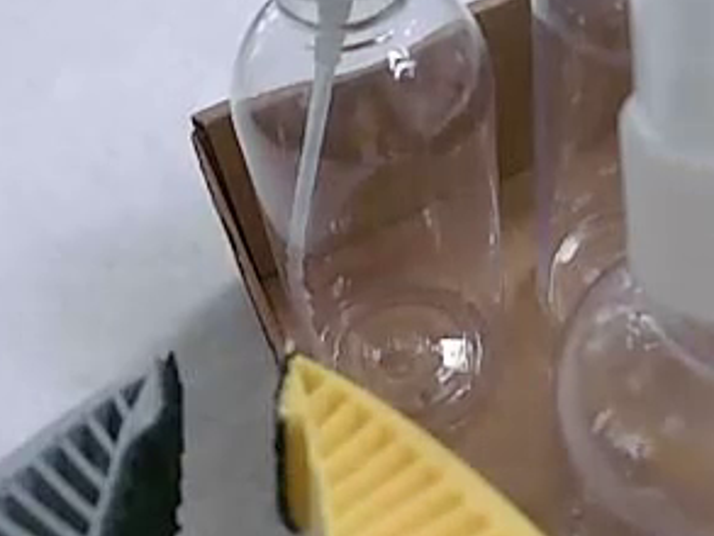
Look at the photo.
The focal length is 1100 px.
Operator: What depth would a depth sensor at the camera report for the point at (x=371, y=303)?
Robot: Around 7.8 in.
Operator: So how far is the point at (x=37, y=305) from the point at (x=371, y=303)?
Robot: Around 3.9 in.
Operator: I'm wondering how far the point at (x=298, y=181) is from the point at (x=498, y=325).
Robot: Around 2.8 in.
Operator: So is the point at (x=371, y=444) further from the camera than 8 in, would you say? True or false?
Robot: False.
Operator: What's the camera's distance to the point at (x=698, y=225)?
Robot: Around 4.0 in.
